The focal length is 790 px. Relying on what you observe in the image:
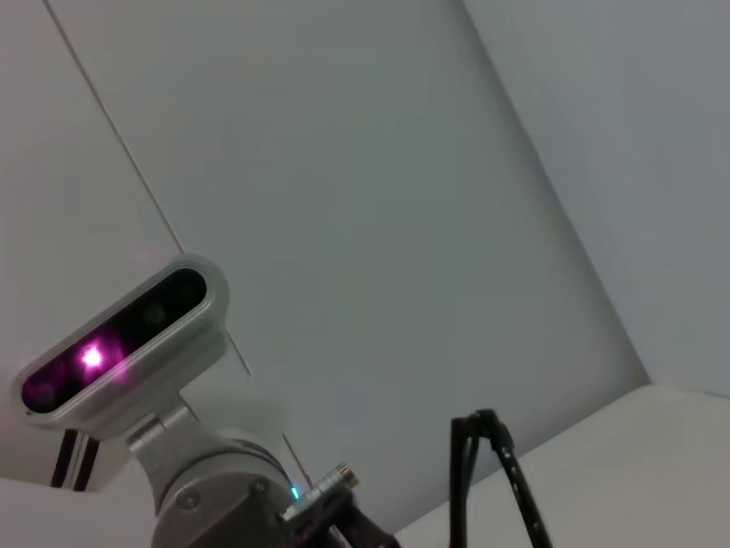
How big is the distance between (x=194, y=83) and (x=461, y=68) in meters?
0.262

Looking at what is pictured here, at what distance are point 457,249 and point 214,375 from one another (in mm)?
266

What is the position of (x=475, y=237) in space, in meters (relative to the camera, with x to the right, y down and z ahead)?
(0.111, -0.037, 0.791)

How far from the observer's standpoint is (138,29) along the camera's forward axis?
0.721m

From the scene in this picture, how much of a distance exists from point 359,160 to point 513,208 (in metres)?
0.167

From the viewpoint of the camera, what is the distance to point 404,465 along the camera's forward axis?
766 mm

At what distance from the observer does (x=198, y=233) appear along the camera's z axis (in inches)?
28.67

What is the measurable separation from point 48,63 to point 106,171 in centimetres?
10.4

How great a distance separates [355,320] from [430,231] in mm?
116

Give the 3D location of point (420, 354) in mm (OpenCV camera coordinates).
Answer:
(55, 80, 773)

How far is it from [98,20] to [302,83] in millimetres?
187

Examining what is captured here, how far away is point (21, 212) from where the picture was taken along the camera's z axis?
0.701m

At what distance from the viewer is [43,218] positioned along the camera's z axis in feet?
2.312

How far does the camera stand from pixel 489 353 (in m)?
0.790

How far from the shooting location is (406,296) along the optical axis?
77.2 centimetres

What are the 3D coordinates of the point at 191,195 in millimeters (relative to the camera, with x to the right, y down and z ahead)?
(-158, -72, 728)

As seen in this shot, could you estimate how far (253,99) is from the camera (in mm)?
742

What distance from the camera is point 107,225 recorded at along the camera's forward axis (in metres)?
0.715
